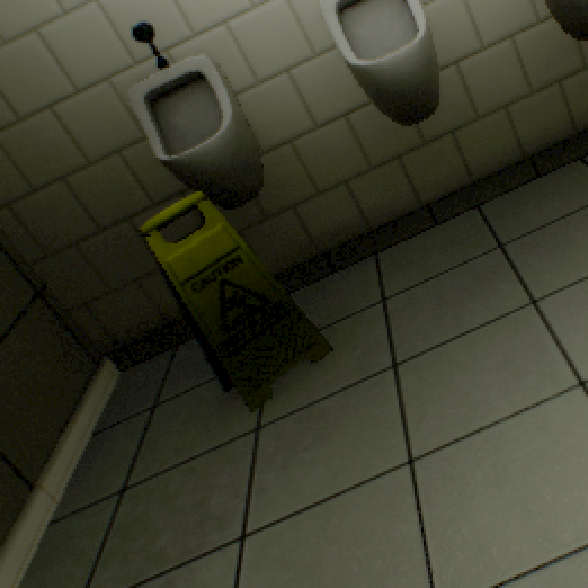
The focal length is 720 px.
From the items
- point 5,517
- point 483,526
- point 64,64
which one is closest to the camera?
point 483,526

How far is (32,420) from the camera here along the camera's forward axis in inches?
114

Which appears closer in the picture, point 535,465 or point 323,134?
point 535,465

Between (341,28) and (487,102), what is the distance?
68 centimetres

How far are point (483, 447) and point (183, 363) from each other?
1.75 metres

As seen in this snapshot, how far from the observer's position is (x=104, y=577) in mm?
2207

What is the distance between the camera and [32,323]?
125 inches

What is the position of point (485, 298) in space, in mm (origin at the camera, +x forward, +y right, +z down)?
(2409, 668, 16)

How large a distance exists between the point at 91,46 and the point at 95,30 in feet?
0.20

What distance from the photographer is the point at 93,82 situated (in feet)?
9.93

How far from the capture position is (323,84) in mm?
2965

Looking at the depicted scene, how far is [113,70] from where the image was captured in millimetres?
3002

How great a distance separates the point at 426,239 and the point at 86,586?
5.87 feet

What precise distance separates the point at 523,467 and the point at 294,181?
1819 mm

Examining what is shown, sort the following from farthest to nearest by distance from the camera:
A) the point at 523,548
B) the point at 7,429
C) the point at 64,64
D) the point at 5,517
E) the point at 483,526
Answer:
1. the point at 64,64
2. the point at 7,429
3. the point at 5,517
4. the point at 483,526
5. the point at 523,548

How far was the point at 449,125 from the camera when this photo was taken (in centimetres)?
300

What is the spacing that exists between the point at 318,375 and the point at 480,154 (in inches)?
48.6

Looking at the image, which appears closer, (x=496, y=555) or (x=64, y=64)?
(x=496, y=555)

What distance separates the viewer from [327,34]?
9.46 ft

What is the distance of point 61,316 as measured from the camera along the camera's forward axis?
3375mm

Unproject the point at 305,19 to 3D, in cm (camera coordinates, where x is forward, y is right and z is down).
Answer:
(287, 7, -106)

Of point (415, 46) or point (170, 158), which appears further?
point (170, 158)

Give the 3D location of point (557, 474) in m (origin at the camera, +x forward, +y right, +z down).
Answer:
(1.57, 0.61, 0.42)
